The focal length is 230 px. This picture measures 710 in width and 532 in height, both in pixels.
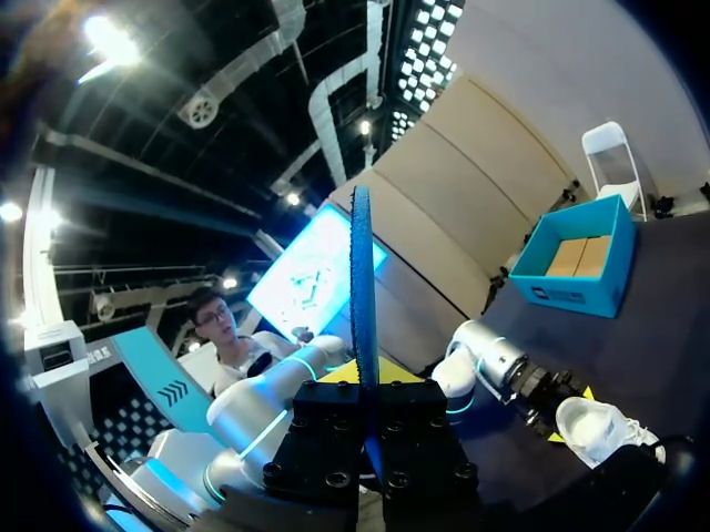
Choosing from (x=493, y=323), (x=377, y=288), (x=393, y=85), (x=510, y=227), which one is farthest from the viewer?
(x=393, y=85)

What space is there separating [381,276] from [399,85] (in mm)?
5347

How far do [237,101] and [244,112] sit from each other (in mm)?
320

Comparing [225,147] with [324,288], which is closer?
[324,288]

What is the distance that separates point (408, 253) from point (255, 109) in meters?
4.202

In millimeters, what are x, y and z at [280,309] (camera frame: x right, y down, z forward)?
(-722, 295, 1746)

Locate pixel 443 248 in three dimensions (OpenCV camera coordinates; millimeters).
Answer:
(689, -228, 2157)

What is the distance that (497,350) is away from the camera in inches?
16.74

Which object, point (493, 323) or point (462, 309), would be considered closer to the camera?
point (493, 323)

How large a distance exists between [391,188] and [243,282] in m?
5.652

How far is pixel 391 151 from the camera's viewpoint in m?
2.194

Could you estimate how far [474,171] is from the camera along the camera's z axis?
2157 mm

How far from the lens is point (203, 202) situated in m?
4.019

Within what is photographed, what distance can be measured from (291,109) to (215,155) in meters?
1.868

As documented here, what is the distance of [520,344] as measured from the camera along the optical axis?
0.589m

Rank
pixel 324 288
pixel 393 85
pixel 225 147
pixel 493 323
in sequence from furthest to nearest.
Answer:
pixel 393 85 → pixel 225 147 → pixel 324 288 → pixel 493 323

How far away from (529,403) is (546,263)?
573 mm

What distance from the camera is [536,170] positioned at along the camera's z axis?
1938mm

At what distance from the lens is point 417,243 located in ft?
6.746

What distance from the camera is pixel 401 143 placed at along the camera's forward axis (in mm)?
2176

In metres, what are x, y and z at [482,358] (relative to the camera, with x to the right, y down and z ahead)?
(0.241, 0.187, 0.443)

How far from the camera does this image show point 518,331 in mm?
634

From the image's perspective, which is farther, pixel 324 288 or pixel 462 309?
pixel 462 309
